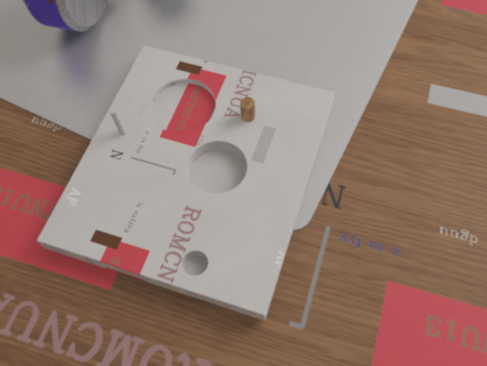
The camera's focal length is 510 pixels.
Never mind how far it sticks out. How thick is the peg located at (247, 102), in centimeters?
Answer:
1
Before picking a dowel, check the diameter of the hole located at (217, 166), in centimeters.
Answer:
4
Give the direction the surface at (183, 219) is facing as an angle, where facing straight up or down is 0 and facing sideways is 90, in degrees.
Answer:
0
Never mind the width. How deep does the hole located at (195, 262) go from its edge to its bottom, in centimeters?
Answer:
1
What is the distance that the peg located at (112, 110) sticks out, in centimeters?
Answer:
3
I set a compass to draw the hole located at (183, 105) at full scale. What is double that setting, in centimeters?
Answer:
5
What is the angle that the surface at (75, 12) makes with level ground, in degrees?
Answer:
90
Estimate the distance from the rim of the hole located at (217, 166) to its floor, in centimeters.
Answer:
1
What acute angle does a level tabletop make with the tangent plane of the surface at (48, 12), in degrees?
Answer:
90
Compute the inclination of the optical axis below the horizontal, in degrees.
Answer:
63
